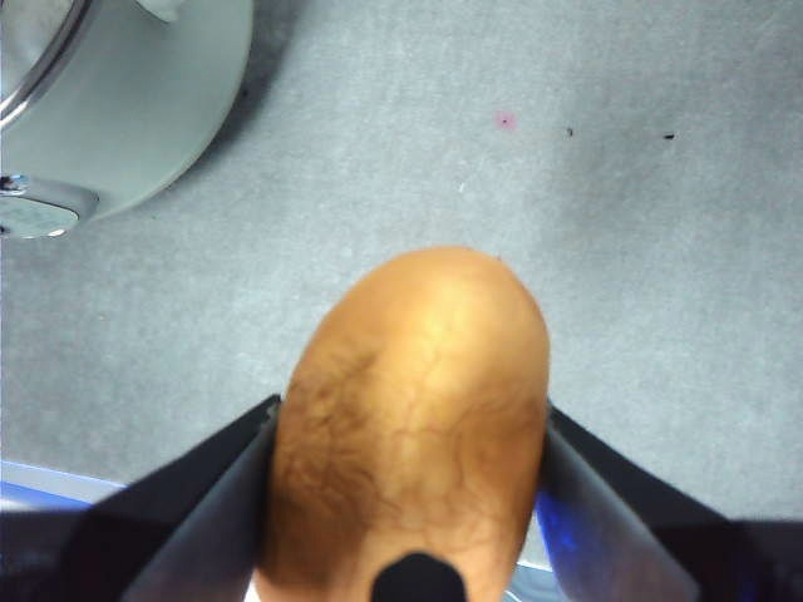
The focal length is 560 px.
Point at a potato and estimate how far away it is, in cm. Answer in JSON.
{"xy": [408, 428], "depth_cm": 8.9}
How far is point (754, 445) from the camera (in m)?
0.312
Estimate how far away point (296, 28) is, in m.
0.345
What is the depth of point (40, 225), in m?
0.293
